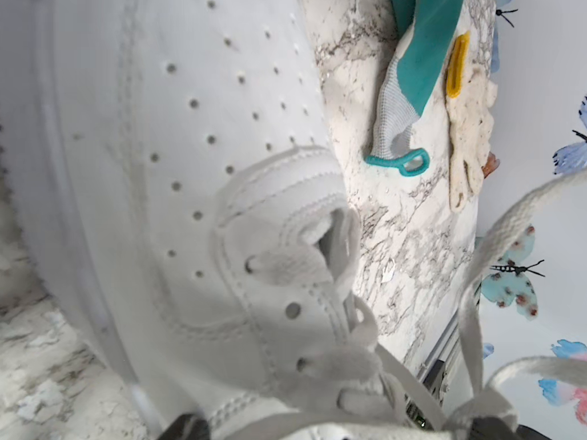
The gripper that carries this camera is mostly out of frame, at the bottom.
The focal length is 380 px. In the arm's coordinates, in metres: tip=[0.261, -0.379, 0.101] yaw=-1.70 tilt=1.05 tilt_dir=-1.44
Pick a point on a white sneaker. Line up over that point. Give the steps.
White sneaker: at (190, 222)
Going straight down, the gripper lands at: (131, 335)
Error right in the picture ~ -0.016 m (as if seen from straight overhead; perspective puts the point's pixel right of the landing spot)
Error up in the picture ~ 0.050 m
Picture right, in the arm's axes = (cos(yaw), sin(yaw)) = (cos(-1.70), sin(-1.70)) = (-0.129, -0.992)
Picture up, in the arm's axes = (-sin(yaw), cos(yaw)) = (0.992, -0.129)
Move = error right * picture right + error up * picture up = -0.016 * (-0.129, -0.992) + 0.050 * (0.992, -0.129) = (0.052, 0.009) m
New position = tip + move = (0.261, -0.379) + (0.052, 0.009) = (0.313, -0.370) m
Distance to move = sqrt(0.052**2 + 0.009**2) = 0.053 m
Lined up before moving (within 0.02 m)? 0.053 >= 0.02, so no
